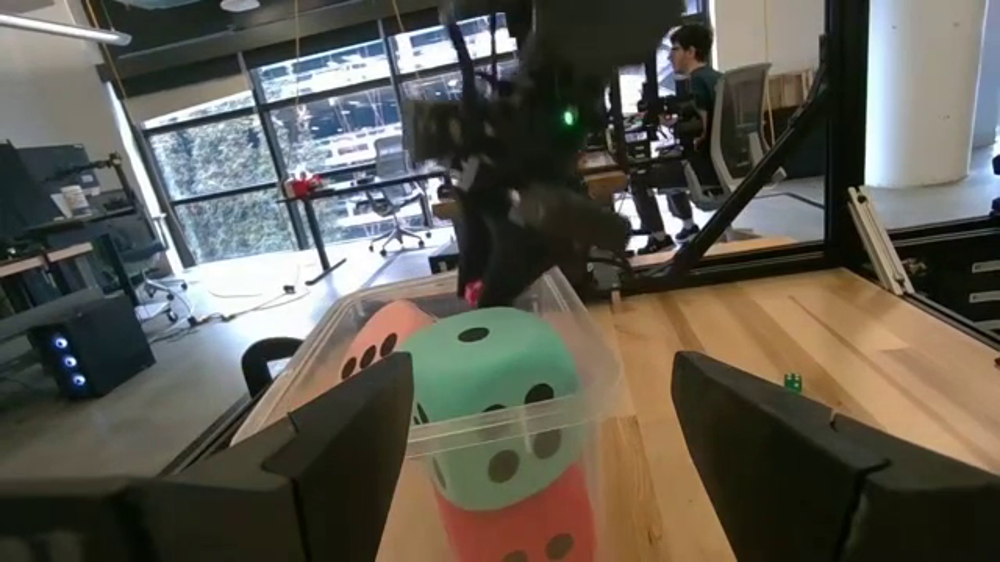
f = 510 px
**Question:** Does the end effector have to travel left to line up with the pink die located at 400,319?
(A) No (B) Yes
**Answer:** B

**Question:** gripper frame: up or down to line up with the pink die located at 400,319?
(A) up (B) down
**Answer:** B

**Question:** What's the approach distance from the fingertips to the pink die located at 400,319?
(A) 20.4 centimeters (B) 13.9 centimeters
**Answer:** A

